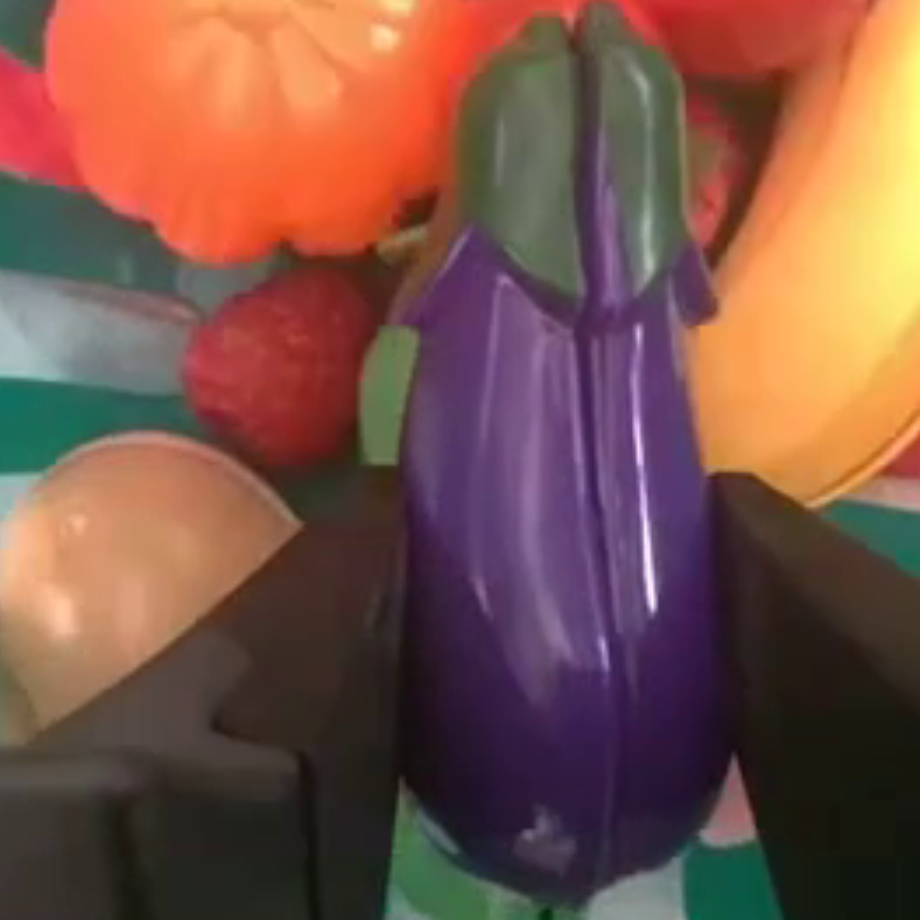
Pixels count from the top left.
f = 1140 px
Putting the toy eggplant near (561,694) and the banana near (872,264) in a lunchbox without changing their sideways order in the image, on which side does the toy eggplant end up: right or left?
Left.

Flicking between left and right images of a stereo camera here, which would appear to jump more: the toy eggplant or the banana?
The toy eggplant.

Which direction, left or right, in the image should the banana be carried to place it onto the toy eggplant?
Left.

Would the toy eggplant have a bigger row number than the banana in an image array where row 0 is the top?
Yes.

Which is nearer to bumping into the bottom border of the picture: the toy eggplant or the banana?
The toy eggplant.

